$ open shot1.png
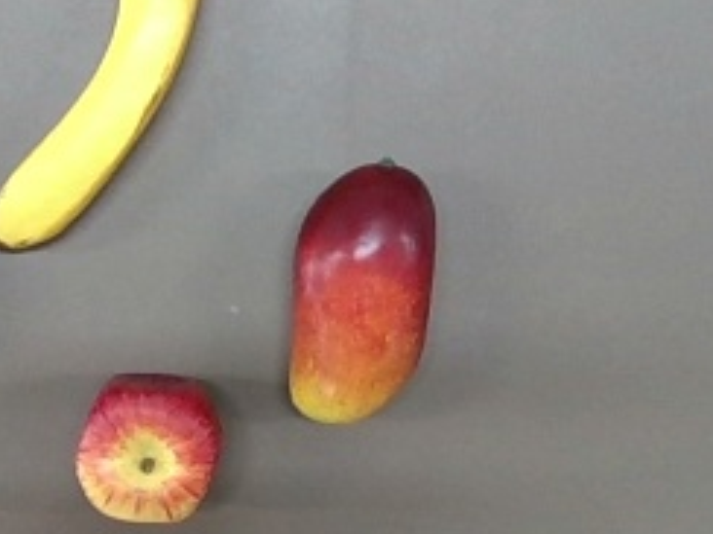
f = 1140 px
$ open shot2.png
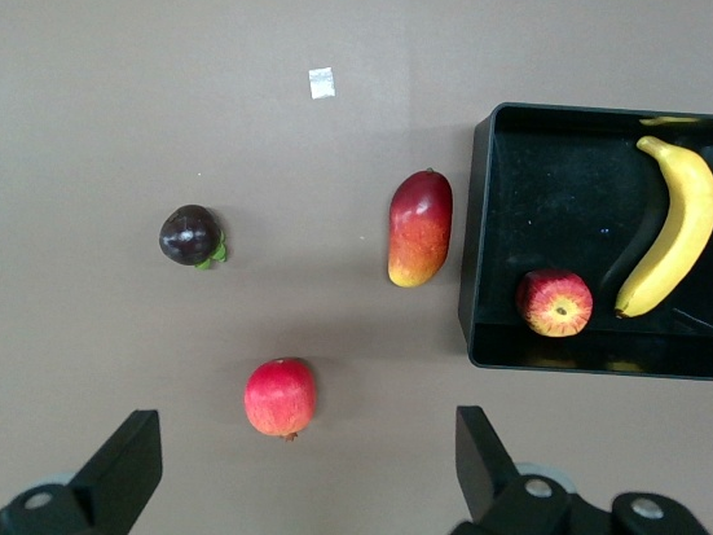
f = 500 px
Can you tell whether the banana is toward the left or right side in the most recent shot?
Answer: right
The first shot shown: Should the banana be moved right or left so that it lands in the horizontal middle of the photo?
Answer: right
